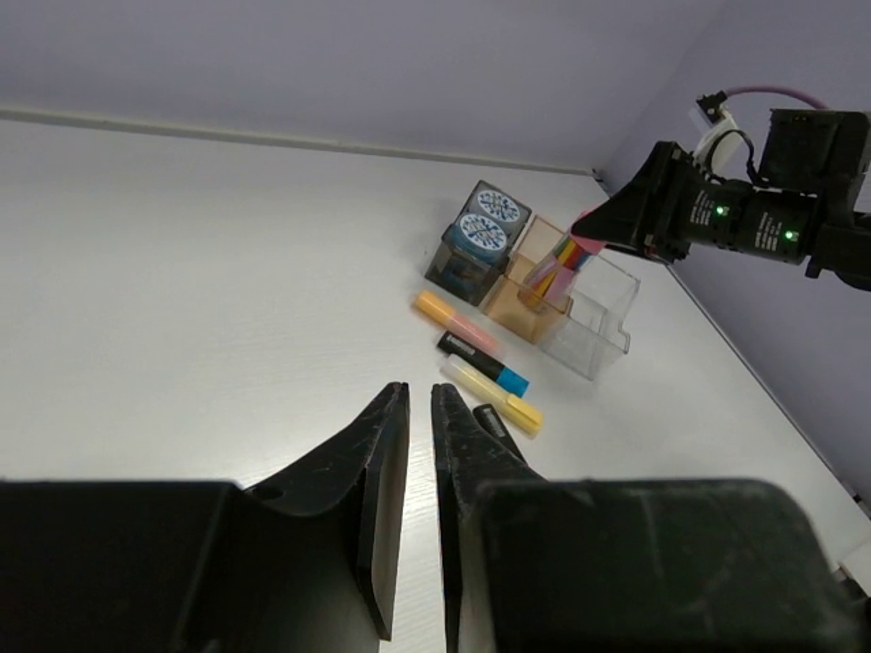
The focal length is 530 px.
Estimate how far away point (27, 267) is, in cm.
43.5
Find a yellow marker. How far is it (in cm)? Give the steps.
Location: (457, 370)
Edge pixels: (445, 362), (541, 426)
Apparent span = √((541 - 445)² + (426 - 362)²) = 115 px
Actual span ≈ 11.6 cm
Distance from the camera = focal length × actual span / apparent span = 530 × 11.6 / 115 = 53.5 cm
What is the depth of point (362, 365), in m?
0.511
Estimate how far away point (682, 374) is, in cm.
71.2
